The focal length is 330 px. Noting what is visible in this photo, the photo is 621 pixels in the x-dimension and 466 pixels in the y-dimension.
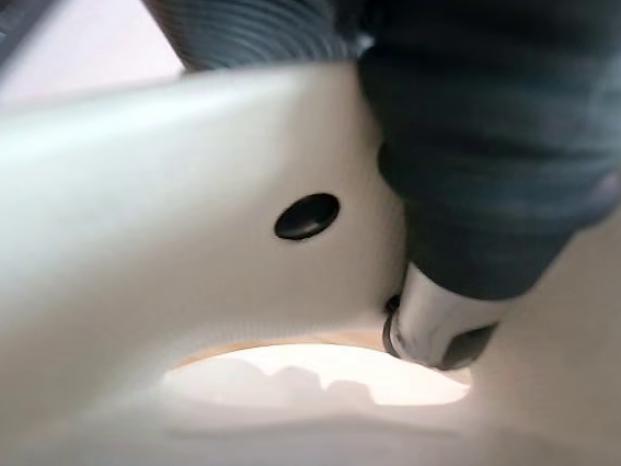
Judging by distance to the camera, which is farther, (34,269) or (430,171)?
(34,269)

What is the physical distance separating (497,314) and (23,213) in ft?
0.360

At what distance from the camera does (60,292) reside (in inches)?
3.87

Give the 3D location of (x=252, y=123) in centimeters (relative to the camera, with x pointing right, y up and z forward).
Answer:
(-1.3, 2.4, 7.4)

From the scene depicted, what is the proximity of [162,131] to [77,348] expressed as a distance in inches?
3.23

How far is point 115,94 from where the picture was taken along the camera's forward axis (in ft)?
0.236

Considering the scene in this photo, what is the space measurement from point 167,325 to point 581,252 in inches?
5.14

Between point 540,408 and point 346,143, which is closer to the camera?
point 346,143

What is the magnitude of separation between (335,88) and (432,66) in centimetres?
2.4

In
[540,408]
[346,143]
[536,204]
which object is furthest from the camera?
[540,408]

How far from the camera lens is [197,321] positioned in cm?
11.4

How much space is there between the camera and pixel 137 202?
0.078 m

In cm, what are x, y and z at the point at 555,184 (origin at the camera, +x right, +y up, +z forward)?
(4.5, 0.9, 6.1)

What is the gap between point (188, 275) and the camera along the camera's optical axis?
0.109 meters

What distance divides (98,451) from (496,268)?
131mm

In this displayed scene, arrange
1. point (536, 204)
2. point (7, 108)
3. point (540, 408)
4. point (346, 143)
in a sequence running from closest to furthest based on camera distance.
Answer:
1. point (536, 204)
2. point (346, 143)
3. point (540, 408)
4. point (7, 108)

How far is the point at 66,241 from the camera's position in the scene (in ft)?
0.288

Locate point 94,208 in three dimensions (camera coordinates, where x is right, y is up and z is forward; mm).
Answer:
(-51, 6, 78)

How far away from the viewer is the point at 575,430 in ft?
0.403

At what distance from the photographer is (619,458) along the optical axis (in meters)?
0.106

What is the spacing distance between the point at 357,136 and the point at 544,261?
5.1cm

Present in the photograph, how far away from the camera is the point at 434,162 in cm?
6.5

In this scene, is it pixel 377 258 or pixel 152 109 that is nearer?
pixel 152 109
